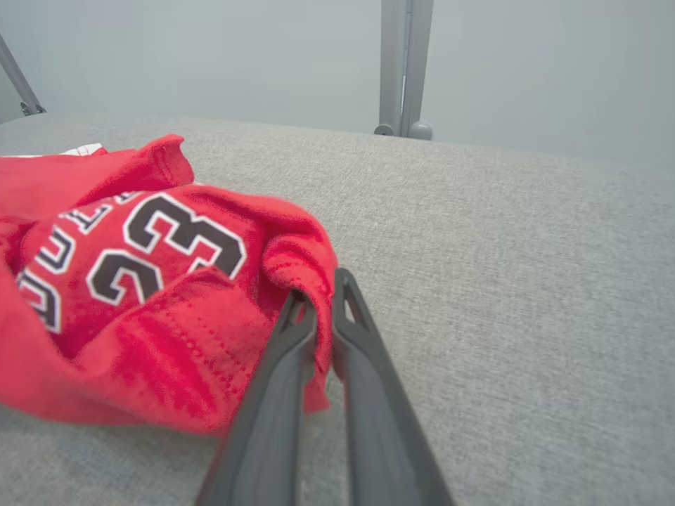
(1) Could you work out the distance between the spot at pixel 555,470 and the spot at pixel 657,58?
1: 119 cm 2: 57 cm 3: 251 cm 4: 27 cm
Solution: 2
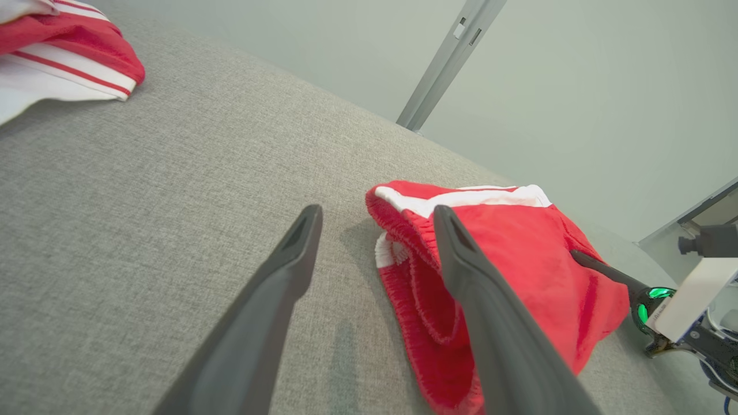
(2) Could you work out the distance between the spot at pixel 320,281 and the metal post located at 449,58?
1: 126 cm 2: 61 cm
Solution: 2
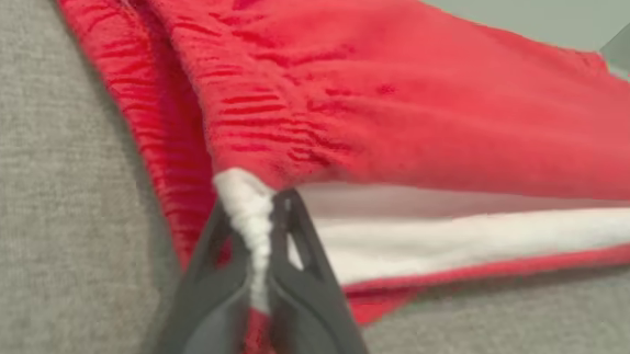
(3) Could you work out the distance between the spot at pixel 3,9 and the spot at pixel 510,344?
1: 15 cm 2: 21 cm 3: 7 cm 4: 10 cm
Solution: 1
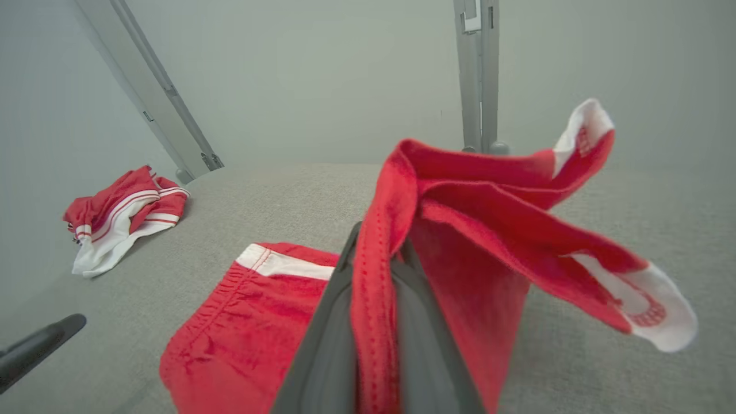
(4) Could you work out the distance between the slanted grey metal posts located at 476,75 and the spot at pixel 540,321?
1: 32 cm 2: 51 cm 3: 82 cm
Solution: 2
